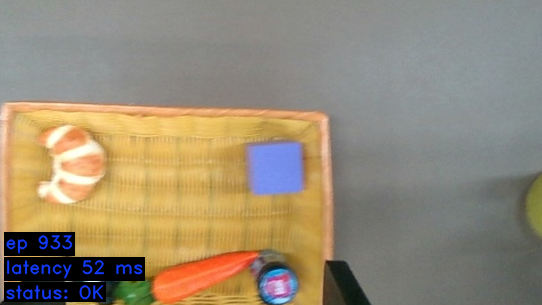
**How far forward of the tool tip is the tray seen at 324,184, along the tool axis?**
373 millimeters.

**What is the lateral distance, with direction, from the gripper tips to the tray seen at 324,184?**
Right 137 millimeters.

